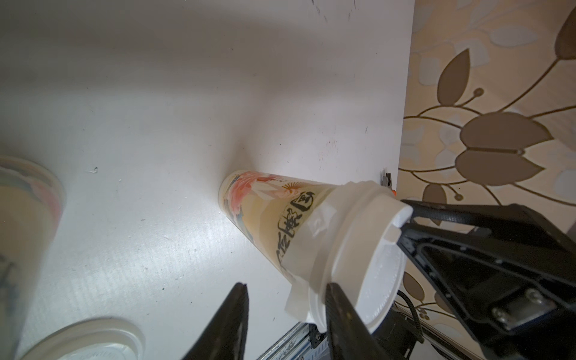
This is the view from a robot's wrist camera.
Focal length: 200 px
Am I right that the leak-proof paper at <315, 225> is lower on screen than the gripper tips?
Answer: No.
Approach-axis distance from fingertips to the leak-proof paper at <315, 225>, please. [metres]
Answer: Approximately 0.026 m.
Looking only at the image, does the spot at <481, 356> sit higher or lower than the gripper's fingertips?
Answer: The spot at <481, 356> is lower in the image.
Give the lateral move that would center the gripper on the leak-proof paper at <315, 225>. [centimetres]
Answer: My estimate is 1.5 cm to the right.
